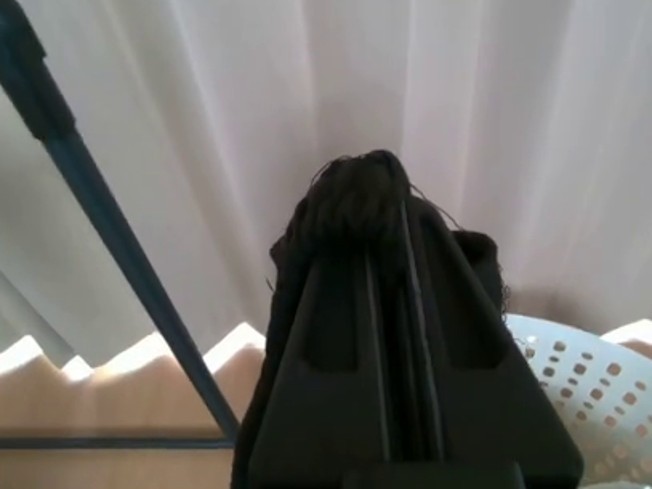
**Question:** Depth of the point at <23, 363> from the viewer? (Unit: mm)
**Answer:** The camera is 1122 mm from the point at <23, 363>.

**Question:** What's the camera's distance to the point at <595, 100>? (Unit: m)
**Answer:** Roughly 0.593 m.

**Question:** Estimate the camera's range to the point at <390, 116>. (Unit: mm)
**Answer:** That's 620 mm.

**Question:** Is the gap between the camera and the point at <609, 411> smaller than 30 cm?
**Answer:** No.

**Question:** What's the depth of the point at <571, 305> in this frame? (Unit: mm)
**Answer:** The depth is 917 mm.

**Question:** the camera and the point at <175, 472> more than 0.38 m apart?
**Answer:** Yes.

